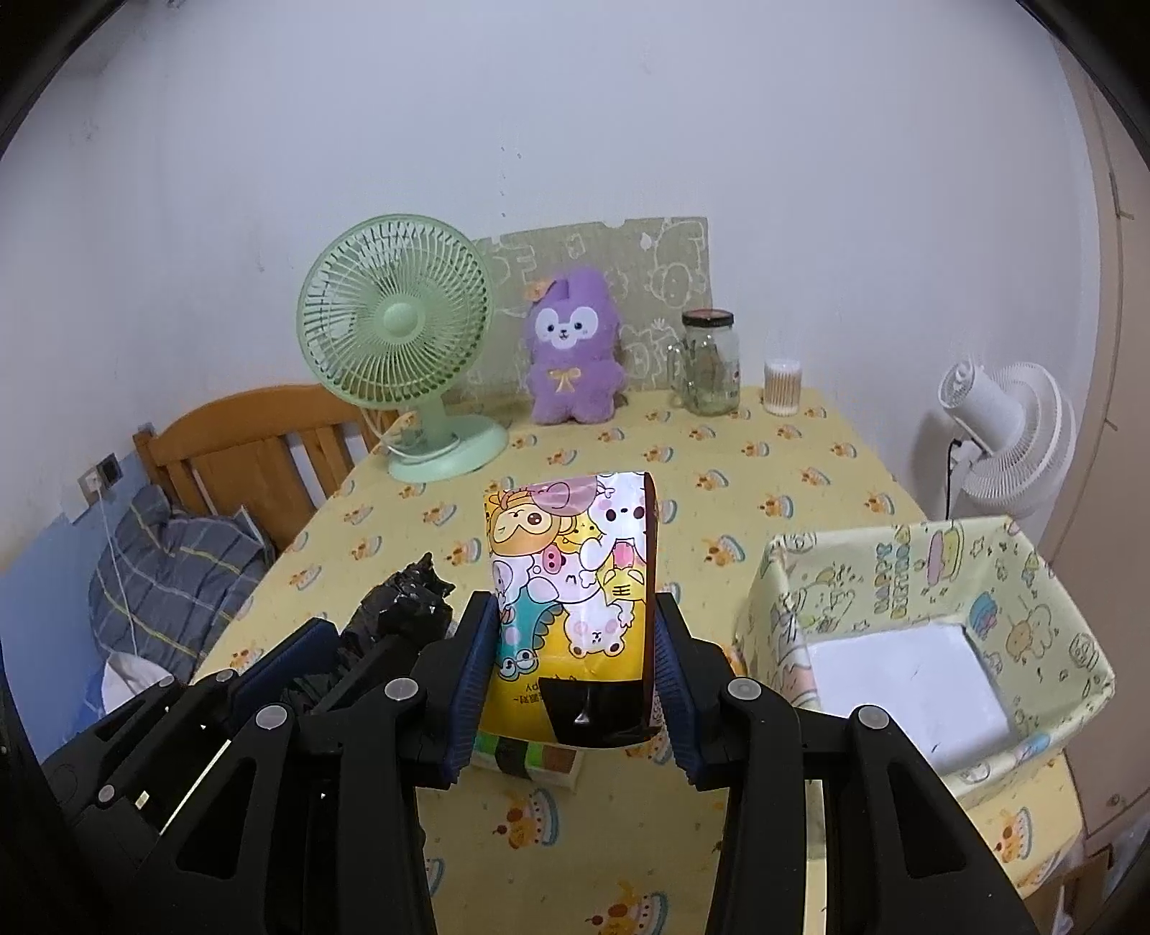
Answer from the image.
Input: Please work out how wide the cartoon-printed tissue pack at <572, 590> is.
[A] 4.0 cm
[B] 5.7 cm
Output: A
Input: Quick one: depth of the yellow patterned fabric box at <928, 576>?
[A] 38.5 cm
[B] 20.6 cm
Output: B
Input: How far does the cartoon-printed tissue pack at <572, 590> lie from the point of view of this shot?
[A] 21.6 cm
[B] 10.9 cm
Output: B
